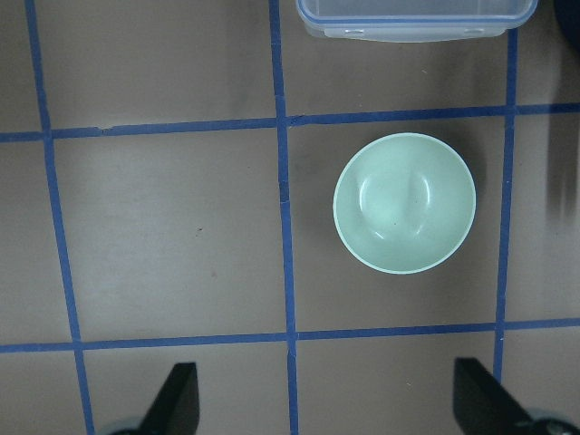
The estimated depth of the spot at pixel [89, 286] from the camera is 46.8 cm.
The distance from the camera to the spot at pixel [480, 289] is 47.1 cm.
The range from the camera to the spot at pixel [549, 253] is 46.3 cm.
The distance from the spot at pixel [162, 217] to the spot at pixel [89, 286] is 11.7 cm.
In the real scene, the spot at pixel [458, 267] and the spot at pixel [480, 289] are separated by 3.7 cm, point to point.
